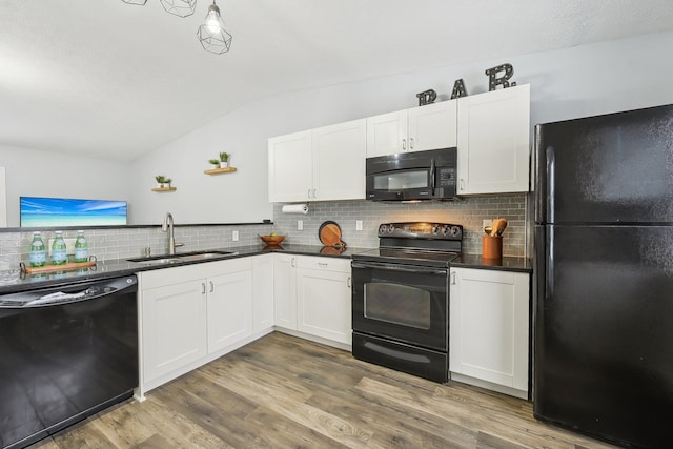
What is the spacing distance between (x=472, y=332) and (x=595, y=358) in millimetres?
653

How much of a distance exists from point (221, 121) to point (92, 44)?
182 cm

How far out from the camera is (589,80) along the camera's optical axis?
223 centimetres

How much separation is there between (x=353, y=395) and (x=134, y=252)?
2.02 m

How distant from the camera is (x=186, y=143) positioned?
15.6ft

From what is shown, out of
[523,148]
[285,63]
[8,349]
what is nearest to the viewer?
[8,349]

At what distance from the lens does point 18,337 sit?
1464mm

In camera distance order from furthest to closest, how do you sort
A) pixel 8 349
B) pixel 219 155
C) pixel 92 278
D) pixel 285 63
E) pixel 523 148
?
pixel 219 155
pixel 285 63
pixel 523 148
pixel 92 278
pixel 8 349

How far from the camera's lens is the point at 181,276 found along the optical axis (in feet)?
7.13

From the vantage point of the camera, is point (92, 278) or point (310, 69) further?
point (310, 69)

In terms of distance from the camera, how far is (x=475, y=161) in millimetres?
2227

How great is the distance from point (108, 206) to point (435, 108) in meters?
5.81

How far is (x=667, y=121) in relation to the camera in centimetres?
140

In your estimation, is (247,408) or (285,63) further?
(285,63)

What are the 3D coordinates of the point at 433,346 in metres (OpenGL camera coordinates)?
(0.71, -0.89, -2.13)

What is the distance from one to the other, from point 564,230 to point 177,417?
2.51 meters

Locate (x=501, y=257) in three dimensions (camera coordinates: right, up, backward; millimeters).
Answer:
(1266, -251, -2246)

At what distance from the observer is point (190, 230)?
2777 millimetres

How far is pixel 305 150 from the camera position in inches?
121

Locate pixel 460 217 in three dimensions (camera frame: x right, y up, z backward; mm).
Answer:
(1112, 66, -2629)

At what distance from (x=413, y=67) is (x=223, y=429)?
3.21 metres

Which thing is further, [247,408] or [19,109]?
[19,109]

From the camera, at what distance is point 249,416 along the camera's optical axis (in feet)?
5.90
